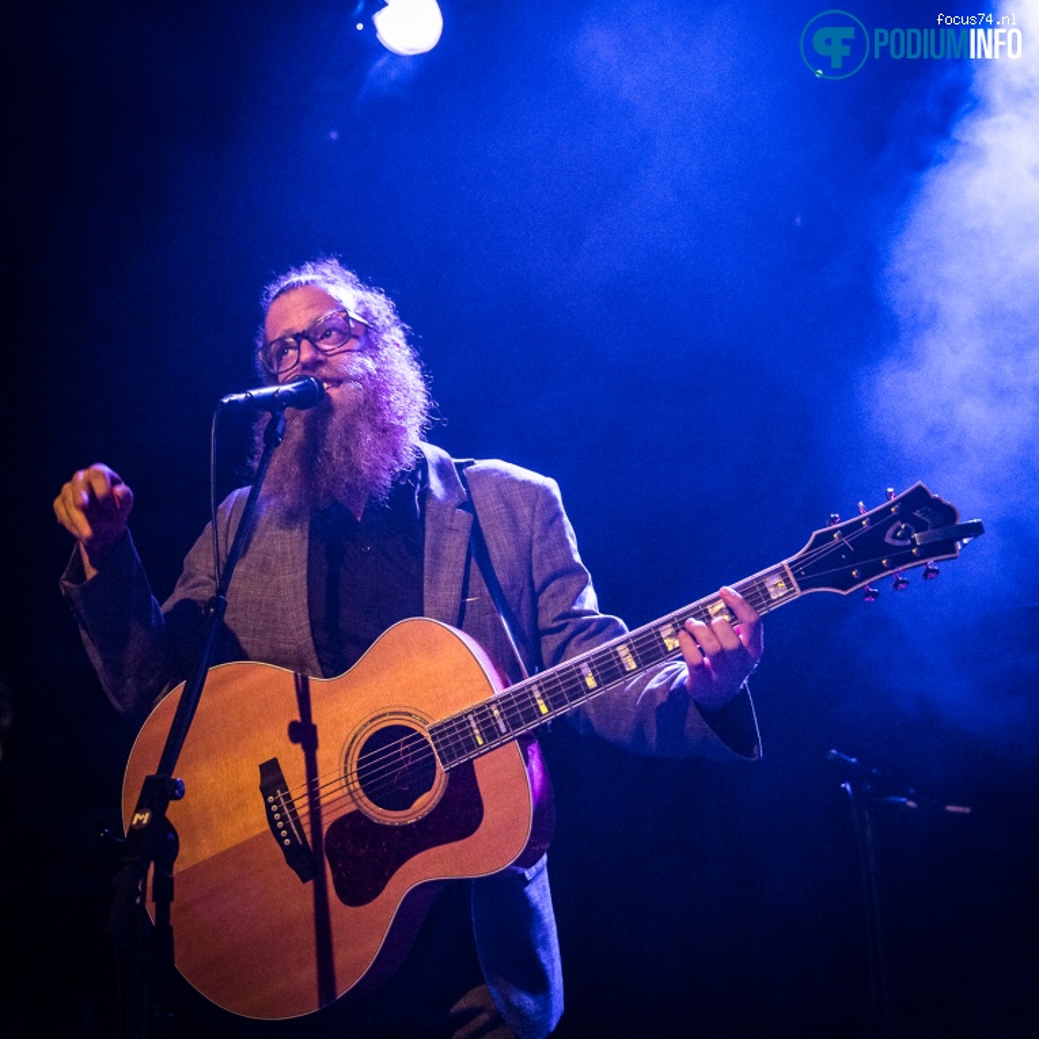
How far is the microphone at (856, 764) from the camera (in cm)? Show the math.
Edges: (827, 752), (879, 774)
Real size across the line of sight ~ 29.3 cm
Size in the image = sqrt((879 - 827)**2 + (774 - 752)**2) = 56 px
Focal length ~ 720 px
Distance = focal length * real size / size in the image = 720 * 29.3 / 56 = 376.7 cm
